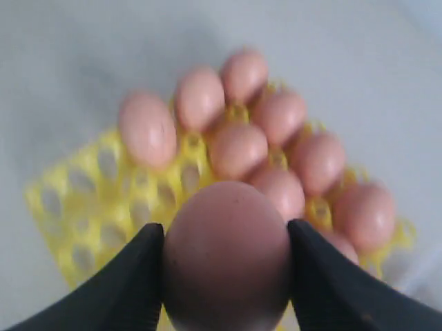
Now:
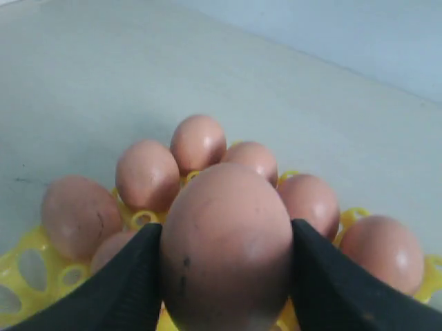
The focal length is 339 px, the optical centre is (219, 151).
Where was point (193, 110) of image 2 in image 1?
[245, 37]
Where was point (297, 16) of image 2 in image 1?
out of view
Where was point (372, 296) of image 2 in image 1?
on the gripper
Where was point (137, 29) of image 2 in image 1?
out of view
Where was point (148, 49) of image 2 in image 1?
out of view
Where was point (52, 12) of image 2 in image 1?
out of view
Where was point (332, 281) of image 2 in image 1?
on the gripper
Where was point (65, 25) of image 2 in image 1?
out of view
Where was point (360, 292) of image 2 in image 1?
on the gripper
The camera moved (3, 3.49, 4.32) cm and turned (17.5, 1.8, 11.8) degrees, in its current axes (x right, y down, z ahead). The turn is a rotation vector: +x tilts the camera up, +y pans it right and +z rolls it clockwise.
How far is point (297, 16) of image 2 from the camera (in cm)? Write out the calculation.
Same point in image 1: out of view, so can't triangulate
Depth ≈ 42.9 cm
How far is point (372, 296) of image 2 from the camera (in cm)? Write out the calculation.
Same point in image 1: it moves with the camera, so can't triangulate
Depth ≈ 7.1 cm
